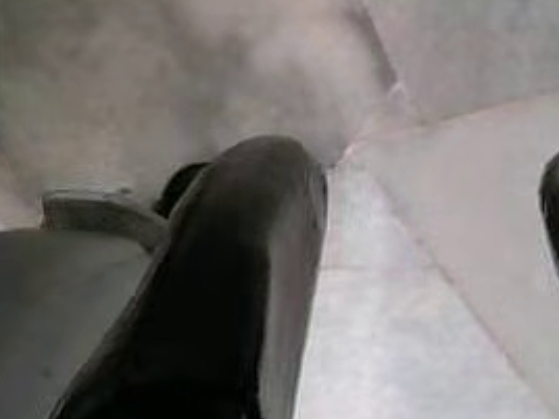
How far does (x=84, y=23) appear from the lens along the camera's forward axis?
62.8 cm

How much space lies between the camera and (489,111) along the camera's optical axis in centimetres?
61.8

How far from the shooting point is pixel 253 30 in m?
0.621

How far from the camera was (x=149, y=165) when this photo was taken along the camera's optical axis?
25.13 inches

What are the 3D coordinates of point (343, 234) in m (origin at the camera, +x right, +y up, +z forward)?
(0.048, -0.018, 0.632)

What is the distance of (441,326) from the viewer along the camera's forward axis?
2.087ft

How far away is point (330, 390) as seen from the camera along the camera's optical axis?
64.5 cm

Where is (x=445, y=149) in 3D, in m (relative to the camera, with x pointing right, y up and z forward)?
(0.123, 0.046, 0.623)

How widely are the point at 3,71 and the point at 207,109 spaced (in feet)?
0.514

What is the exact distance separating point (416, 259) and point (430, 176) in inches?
2.50

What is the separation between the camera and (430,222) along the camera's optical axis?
2.062ft

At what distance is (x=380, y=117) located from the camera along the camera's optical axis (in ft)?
2.043

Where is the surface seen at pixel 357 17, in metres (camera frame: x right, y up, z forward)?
(0.058, 0.142, 0.616)

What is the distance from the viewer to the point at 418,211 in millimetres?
628

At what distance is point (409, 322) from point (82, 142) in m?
0.282

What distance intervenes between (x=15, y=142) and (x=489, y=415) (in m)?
0.415
